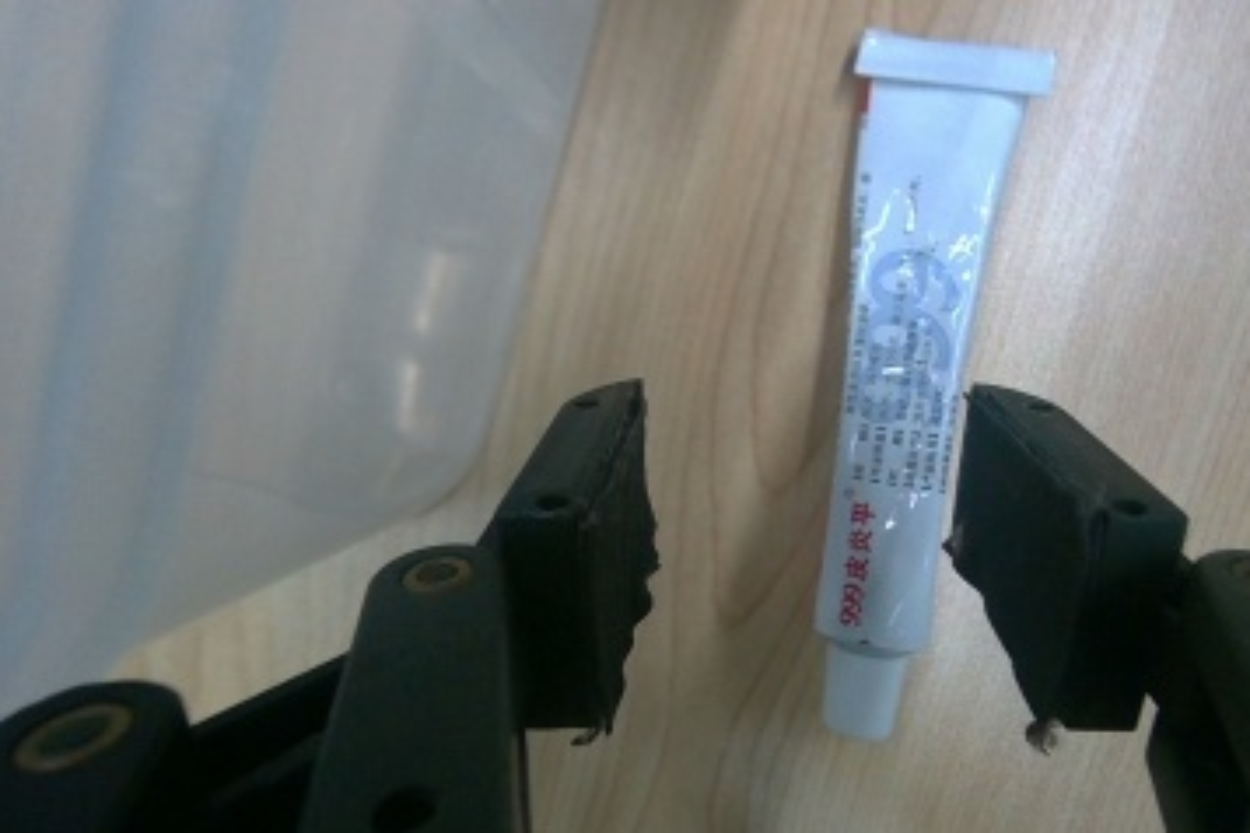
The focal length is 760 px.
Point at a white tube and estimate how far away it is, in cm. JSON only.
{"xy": [950, 89], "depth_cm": 13.7}
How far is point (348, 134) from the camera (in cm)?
15.2
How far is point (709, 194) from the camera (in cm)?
14.9
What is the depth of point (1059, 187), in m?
0.14
